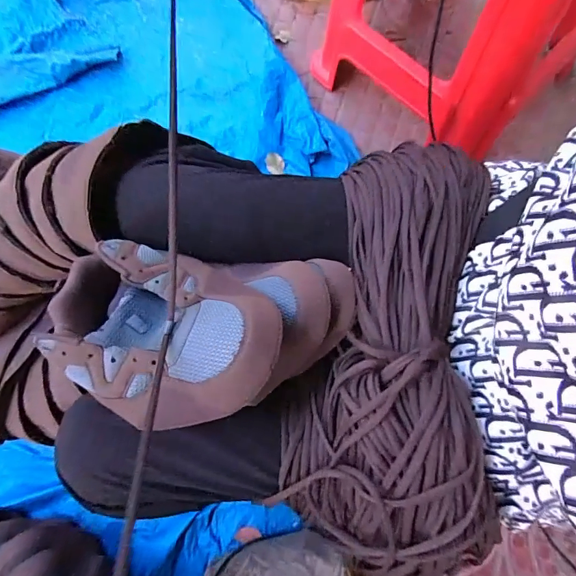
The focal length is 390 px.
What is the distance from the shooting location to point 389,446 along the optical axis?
0.935 ft

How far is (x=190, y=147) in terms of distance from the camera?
410 millimetres

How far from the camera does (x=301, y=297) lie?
1.052ft

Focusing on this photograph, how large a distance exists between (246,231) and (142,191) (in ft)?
0.35

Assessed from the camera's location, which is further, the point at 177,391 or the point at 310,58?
the point at 310,58

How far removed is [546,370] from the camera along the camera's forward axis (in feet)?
0.70

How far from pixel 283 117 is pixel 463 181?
522mm

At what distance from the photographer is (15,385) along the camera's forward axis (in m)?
0.42

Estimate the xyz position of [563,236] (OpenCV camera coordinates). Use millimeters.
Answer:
(140, -26, 194)

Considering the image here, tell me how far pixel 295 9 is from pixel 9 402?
905mm

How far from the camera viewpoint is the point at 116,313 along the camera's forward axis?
1.144 ft

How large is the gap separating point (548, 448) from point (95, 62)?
99.0cm

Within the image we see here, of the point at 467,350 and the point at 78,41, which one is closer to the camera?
the point at 467,350

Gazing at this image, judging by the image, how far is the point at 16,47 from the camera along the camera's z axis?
80.9cm

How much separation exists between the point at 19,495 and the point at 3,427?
15.10 inches

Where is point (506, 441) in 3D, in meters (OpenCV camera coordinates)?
(0.155, 0.108, 0.280)

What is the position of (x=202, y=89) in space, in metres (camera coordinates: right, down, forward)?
(-0.176, -0.410, 0.792)

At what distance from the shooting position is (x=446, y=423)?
11.09 inches

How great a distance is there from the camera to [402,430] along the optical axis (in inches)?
11.16

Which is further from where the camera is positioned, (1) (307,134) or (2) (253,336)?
(1) (307,134)

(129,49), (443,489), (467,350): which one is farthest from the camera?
(129,49)

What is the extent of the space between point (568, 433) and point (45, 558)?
0.71m

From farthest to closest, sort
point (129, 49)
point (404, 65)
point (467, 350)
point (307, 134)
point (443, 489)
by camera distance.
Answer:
1. point (129, 49)
2. point (307, 134)
3. point (404, 65)
4. point (467, 350)
5. point (443, 489)
